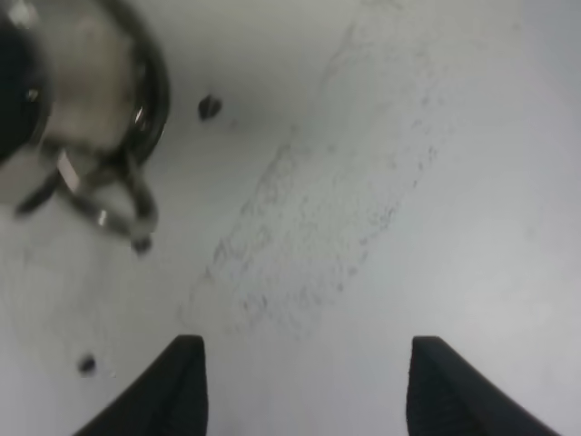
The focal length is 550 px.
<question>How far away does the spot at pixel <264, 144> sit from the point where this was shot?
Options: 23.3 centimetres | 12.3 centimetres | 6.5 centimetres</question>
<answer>23.3 centimetres</answer>
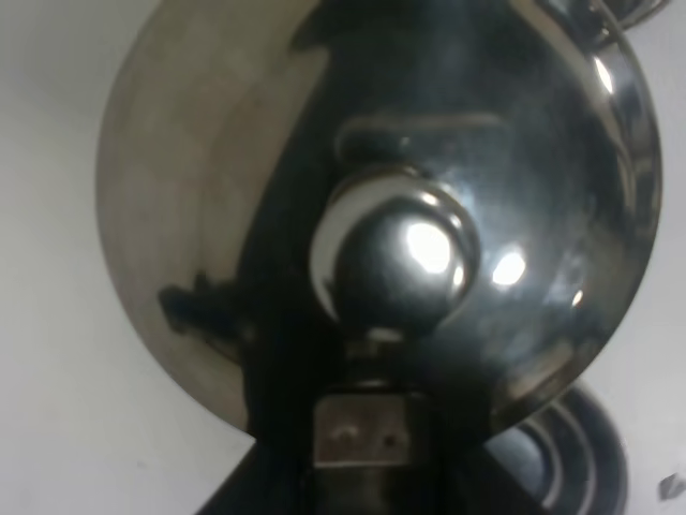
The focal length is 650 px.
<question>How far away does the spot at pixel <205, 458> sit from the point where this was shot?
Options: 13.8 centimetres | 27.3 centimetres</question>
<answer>27.3 centimetres</answer>
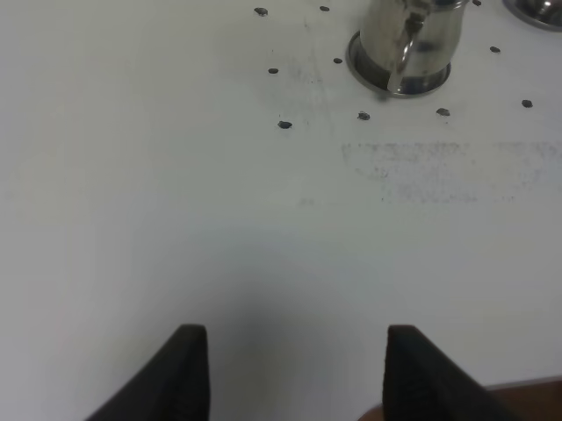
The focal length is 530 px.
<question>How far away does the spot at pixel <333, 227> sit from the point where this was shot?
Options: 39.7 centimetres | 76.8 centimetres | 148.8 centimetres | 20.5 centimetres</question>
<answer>39.7 centimetres</answer>
